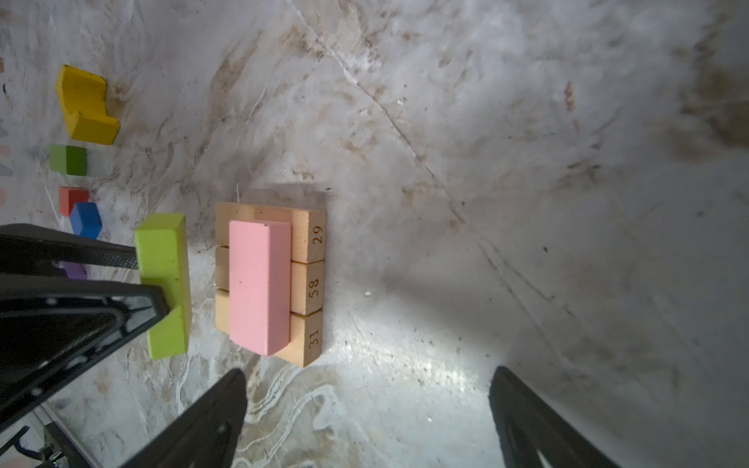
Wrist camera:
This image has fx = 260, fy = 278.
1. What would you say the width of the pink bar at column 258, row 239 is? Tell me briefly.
Looks like 3.1 centimeters.
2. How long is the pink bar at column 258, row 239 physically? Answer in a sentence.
That's around 6.0 centimeters.
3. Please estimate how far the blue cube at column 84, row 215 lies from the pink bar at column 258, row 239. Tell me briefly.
Around 29.3 centimeters, point to point.
